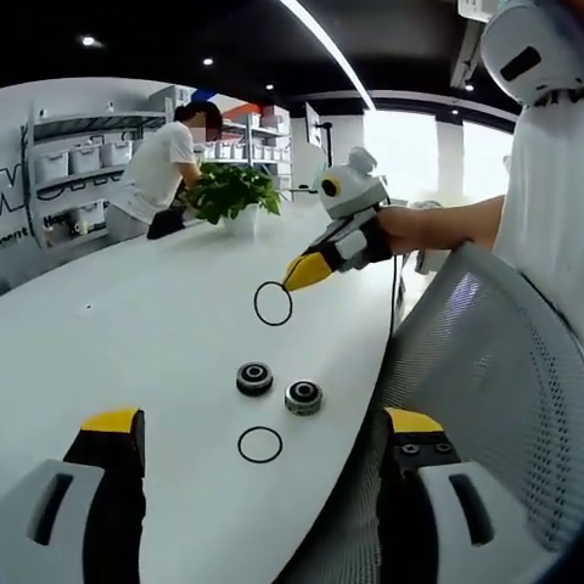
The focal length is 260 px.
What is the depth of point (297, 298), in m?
0.501
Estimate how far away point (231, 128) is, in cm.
317.0
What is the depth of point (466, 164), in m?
3.632
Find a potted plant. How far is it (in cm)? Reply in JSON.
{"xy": [234, 187], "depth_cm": 85.5}
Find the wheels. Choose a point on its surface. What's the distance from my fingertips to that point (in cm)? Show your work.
Where the fingertips would meet: pixel (278, 416), depth ≈ 11.6 cm
Wheels: pixel (254, 378), depth ≈ 28.7 cm
Forward = object depth - fingertip depth = 28.7 - 11.6 = 17.1 cm
Right of the fingertips ≈ -2.3 cm
Down from the fingertips ≈ 3.8 cm
Total distance = √(forward² + right² + down²) = √(17.1² + (-2.3)² + 3.8²) = 17.7 cm
